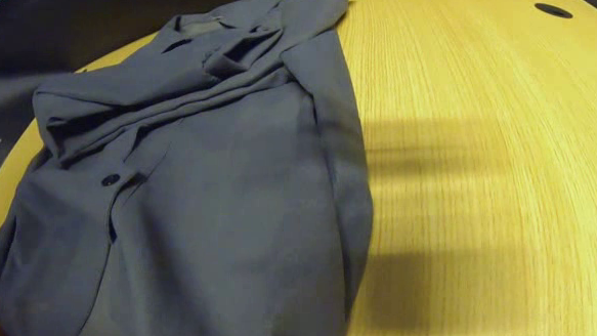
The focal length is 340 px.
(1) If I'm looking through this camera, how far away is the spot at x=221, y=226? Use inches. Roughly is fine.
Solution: 7
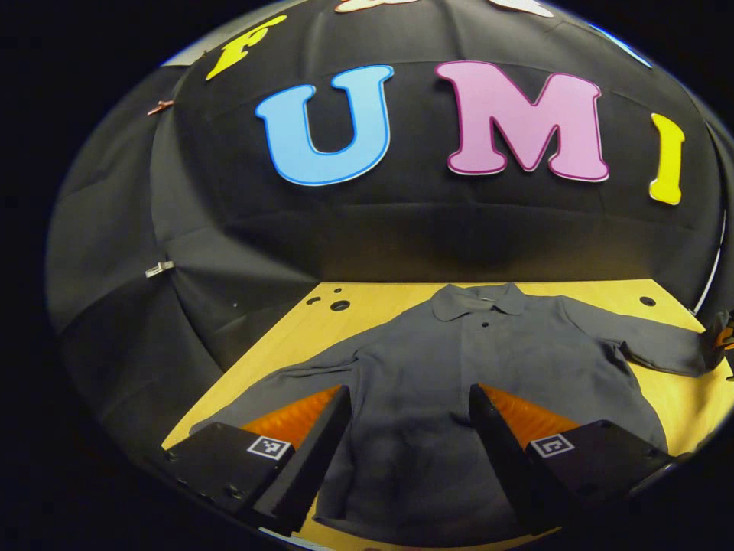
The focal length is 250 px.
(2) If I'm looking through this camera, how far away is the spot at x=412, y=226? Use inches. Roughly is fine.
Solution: 21
